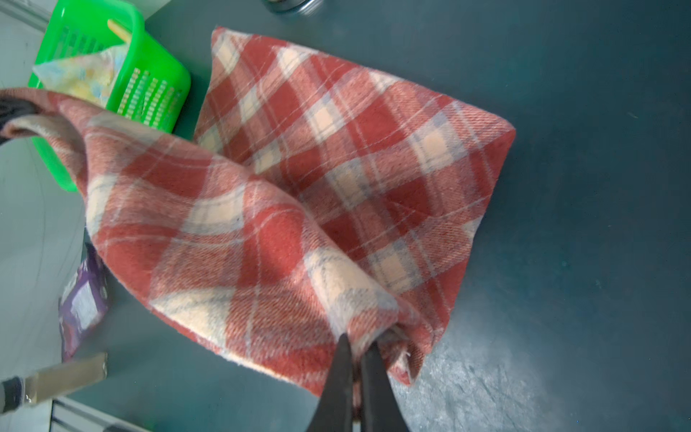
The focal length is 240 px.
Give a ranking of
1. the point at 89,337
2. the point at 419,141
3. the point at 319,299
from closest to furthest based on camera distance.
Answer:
the point at 319,299 → the point at 419,141 → the point at 89,337

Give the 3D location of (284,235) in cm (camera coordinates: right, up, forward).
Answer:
(-3.9, -1.3, 14.8)

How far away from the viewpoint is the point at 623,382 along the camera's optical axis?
0.164 meters

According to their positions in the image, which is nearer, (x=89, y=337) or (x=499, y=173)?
(x=499, y=173)

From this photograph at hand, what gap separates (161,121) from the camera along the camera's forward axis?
15.95 inches

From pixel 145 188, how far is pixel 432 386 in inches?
11.04

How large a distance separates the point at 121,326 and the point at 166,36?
527mm

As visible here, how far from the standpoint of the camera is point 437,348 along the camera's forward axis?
214 millimetres

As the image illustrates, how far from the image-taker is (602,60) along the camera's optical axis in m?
0.190

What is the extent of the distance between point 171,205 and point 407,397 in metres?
0.252

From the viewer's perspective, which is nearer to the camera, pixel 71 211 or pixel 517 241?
pixel 517 241

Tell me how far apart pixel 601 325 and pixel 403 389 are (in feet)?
0.519

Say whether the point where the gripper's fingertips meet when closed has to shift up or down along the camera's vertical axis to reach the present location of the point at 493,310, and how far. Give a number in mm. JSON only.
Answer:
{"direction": "down", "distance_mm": 24}

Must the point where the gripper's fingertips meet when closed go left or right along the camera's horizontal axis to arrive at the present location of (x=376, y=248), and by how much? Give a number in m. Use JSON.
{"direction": "right", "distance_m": 0.028}

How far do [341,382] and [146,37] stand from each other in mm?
477

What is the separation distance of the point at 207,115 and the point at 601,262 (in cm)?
49.2

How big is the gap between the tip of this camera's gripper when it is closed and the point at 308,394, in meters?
0.217

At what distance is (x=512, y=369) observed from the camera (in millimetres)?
190

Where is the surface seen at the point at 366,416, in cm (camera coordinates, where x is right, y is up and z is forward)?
(0.5, -4.8, 6.1)

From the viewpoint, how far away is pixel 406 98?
23.6 centimetres

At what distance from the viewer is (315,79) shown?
28.2cm

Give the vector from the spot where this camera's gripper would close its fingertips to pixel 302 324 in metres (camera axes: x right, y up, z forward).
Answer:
(-0.022, 0.001, 0.022)

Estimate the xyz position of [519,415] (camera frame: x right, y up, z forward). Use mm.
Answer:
(131, -145, 185)

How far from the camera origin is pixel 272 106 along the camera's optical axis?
0.316 meters

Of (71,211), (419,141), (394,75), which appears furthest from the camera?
(71,211)

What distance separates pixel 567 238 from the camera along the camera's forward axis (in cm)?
18.6
